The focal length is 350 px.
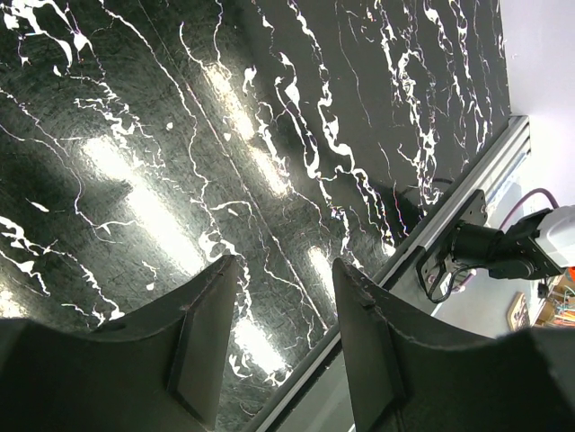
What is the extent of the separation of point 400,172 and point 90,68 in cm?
35.4

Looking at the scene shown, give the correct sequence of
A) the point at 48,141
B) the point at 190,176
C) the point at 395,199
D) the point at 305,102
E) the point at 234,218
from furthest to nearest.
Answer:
the point at 395,199
the point at 305,102
the point at 234,218
the point at 190,176
the point at 48,141

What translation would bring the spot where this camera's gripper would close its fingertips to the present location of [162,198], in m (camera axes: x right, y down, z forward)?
(-0.096, -0.035, 0.120)

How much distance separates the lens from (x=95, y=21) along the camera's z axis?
0.731 ft

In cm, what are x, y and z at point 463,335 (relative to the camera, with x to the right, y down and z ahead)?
(3.4, 2.3, 6.8)

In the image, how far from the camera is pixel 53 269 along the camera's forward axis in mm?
233

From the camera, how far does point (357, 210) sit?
1.350ft

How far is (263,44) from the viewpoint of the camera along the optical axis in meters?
0.298

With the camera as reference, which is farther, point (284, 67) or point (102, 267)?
point (284, 67)

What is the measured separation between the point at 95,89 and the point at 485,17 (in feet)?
1.781

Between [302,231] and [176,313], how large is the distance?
0.284 m

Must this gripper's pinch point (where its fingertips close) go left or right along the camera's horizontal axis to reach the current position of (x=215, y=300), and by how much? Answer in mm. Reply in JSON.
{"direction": "left", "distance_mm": 20}

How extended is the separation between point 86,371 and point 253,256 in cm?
28.8

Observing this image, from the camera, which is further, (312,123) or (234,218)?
(312,123)

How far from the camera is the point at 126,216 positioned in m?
0.256

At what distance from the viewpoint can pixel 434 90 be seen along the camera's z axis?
1.518 feet

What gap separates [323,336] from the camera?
1.365ft

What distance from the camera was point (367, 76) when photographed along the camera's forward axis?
1.252ft

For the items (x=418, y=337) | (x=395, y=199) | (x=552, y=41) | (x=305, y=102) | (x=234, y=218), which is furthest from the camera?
(x=552, y=41)

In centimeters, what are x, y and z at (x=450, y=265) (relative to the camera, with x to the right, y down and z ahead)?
(25.4, 7.3, 54.8)

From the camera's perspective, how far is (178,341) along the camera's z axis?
0.071 meters

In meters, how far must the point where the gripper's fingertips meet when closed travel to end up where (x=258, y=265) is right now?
0.192

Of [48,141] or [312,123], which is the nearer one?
[48,141]

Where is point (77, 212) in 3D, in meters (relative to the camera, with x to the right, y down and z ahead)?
(-0.144, -0.004, 0.236)

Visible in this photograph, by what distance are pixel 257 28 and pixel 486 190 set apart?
19.82 inches

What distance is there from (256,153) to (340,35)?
0.152 metres

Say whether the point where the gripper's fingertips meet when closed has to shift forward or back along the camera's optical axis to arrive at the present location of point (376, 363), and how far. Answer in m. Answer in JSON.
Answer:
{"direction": "back", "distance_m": 0.072}
